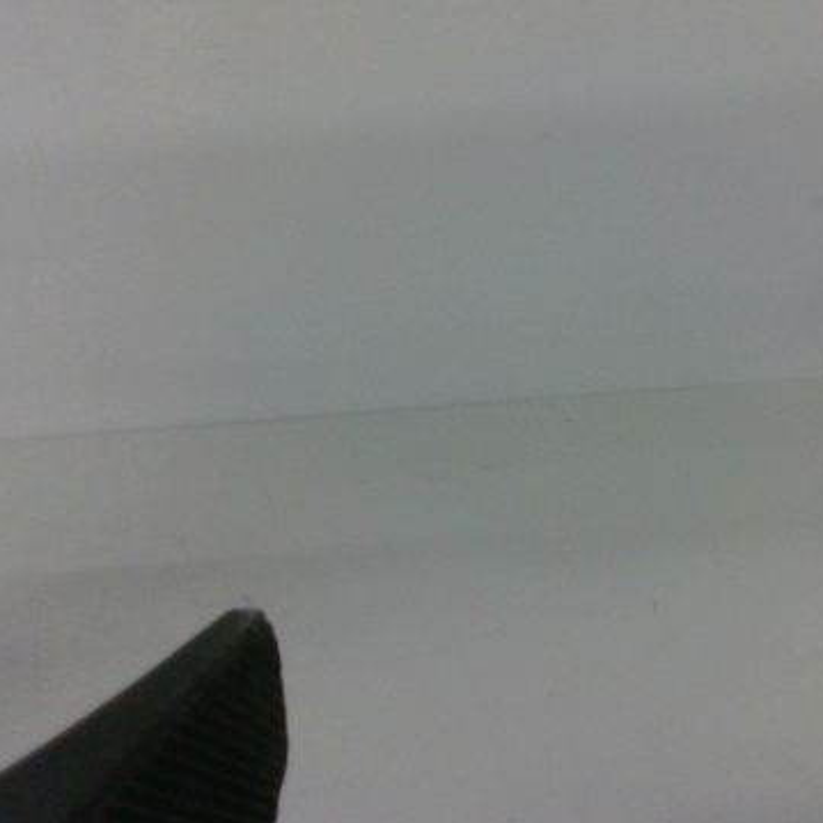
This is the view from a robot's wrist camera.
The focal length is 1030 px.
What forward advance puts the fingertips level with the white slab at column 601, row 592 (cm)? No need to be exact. 31 cm
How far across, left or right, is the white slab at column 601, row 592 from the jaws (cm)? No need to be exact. right 2 cm
